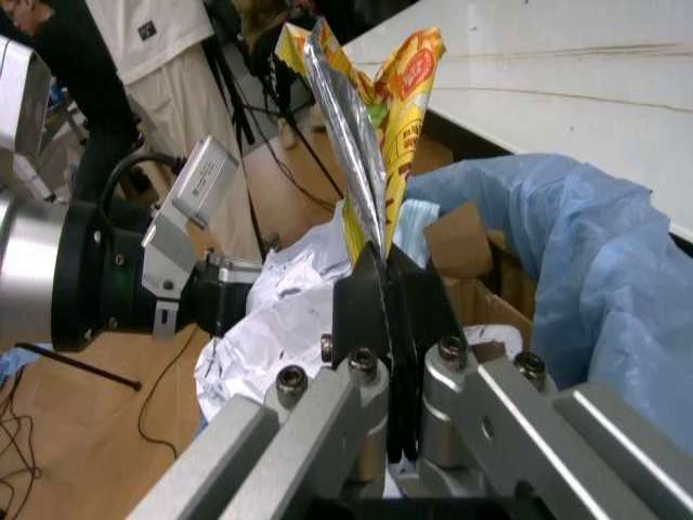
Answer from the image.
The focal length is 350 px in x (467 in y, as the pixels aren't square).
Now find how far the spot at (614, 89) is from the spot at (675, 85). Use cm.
4.2
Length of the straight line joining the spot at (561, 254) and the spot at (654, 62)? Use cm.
31.4
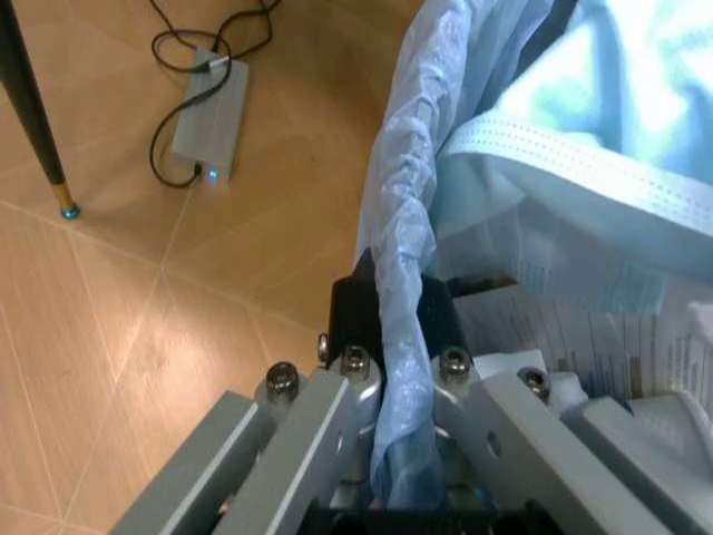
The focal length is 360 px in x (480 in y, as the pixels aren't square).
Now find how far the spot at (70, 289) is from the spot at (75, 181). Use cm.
19.3
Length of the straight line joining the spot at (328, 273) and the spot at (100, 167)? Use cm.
56.6
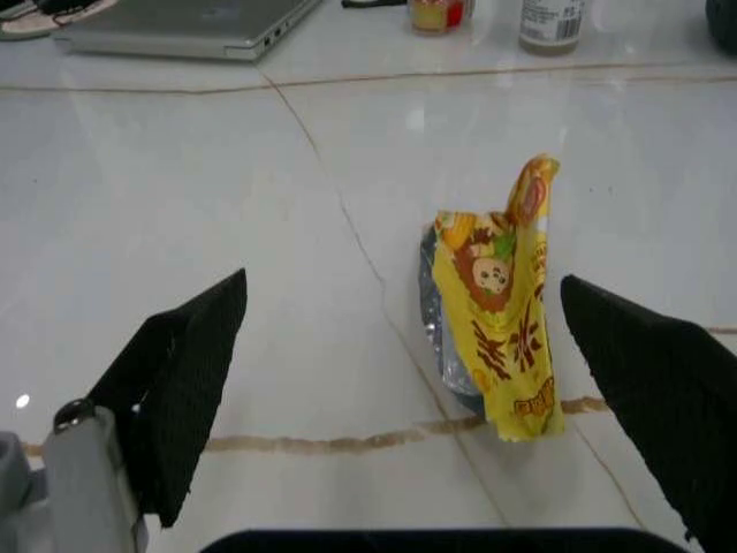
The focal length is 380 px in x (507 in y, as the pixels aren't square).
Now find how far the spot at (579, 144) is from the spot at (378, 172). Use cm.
14.3
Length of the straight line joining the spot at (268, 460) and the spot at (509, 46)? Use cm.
36.4
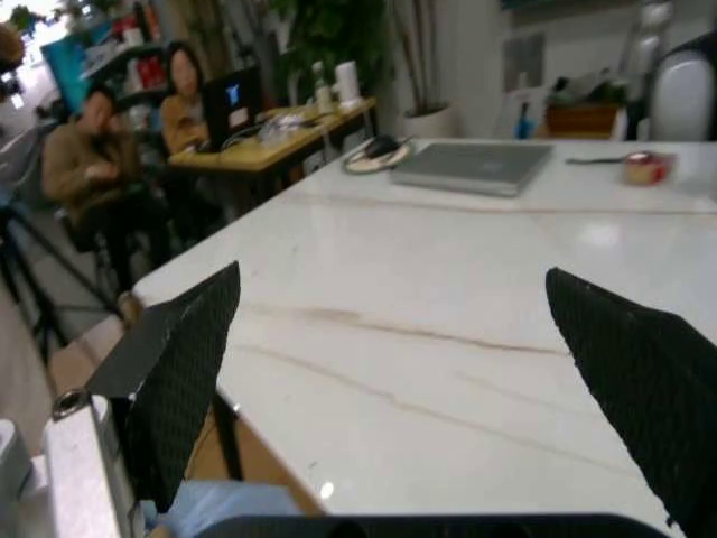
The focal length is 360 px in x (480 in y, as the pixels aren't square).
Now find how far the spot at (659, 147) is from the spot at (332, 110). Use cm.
143.4
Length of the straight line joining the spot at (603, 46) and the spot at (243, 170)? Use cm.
198.9
